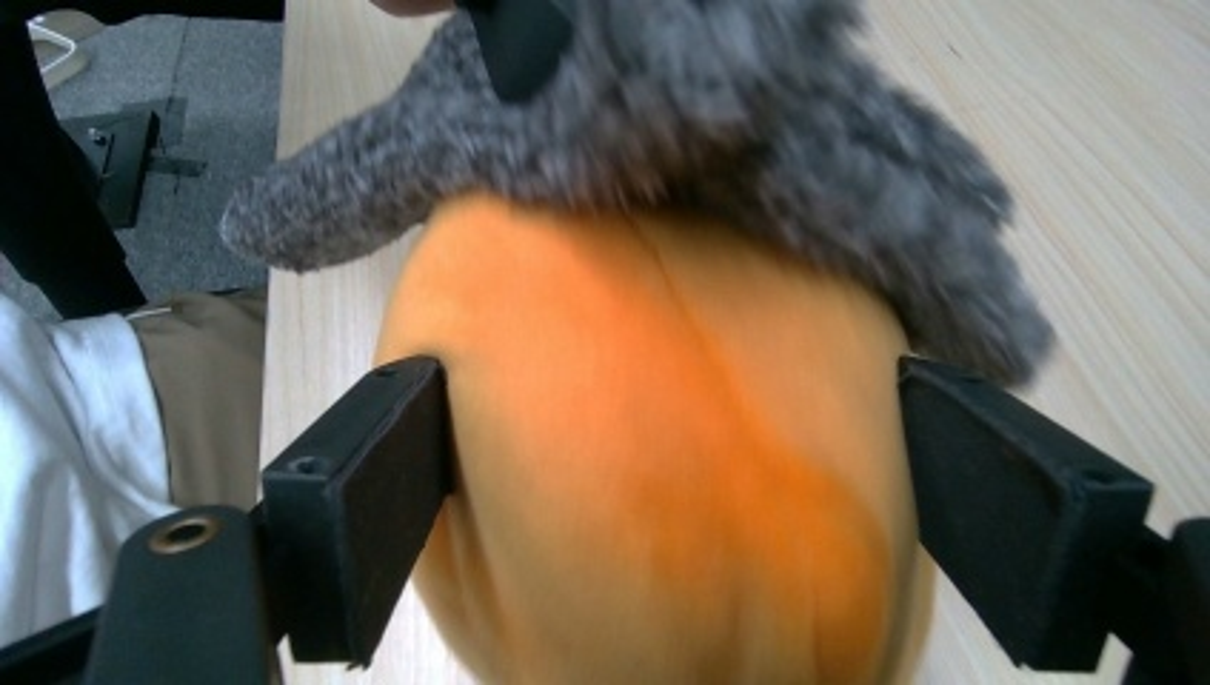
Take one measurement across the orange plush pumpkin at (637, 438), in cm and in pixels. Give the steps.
Actual size ≈ 6.1 cm
Endpoints: (458, 438), (900, 438)
Apparent size = 900 - 458 = 442 px
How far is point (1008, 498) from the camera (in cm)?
7.0
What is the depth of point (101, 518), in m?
0.242
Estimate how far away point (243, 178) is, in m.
1.164
